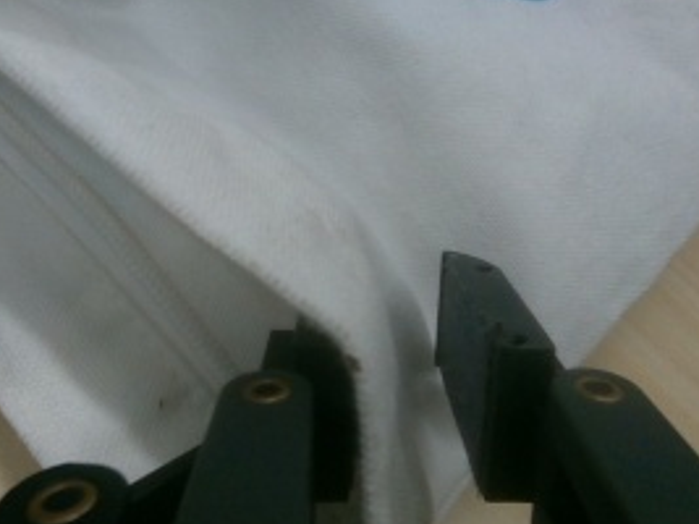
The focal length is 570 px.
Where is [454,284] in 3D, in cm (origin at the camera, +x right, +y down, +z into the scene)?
(1.7, 0.4, 9.4)

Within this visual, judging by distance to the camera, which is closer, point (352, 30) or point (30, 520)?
point (30, 520)

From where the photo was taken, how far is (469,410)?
8.2 cm

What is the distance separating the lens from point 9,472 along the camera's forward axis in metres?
0.091

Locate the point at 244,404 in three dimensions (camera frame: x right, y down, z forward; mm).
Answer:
(-12, 17, 67)

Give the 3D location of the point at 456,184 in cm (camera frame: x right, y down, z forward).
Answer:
(3.0, -2.2, 16.1)

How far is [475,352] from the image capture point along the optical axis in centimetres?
8.1

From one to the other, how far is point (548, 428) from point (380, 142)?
0.108 meters

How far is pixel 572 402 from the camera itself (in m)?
0.067

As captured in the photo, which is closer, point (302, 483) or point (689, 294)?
point (302, 483)

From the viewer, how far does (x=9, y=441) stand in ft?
0.284

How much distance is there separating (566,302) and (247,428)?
115 mm

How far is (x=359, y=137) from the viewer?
6.33 inches

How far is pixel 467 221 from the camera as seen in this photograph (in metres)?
0.156

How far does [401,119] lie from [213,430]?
4.79 inches

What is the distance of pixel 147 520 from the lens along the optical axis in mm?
59

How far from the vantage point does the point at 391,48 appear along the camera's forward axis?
0.168m

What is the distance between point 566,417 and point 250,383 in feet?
0.125

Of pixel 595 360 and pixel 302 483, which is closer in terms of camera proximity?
pixel 302 483

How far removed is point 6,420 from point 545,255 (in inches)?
5.17
